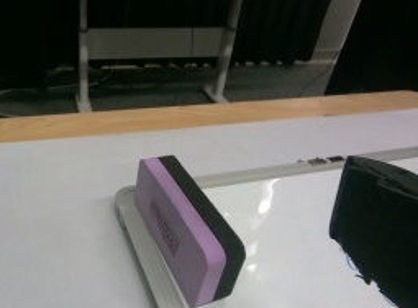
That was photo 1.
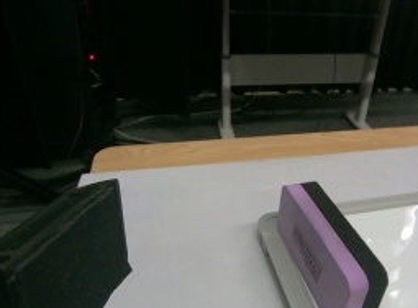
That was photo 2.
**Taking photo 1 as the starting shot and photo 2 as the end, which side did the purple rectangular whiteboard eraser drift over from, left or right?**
left

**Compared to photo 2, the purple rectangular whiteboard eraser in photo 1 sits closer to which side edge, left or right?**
left

